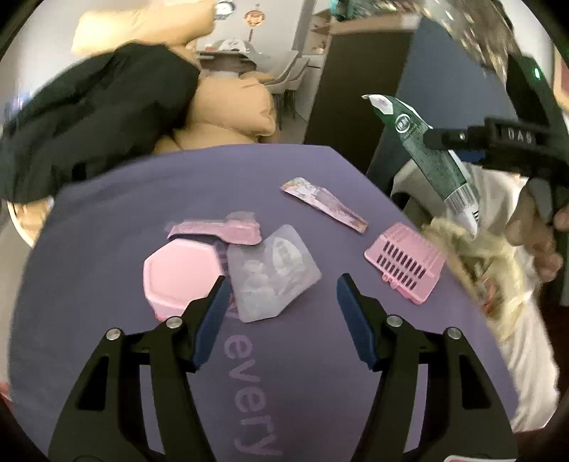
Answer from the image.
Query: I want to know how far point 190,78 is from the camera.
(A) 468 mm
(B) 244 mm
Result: (A)
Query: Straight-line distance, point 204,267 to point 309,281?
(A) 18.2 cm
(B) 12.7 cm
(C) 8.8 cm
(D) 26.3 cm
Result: (C)
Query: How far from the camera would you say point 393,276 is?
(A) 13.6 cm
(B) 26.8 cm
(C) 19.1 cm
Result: (C)
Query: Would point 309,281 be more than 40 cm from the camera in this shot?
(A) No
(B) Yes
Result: (A)
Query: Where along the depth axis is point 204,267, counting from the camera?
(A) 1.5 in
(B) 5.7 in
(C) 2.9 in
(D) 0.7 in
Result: (B)
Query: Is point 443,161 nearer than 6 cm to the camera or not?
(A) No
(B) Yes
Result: (A)
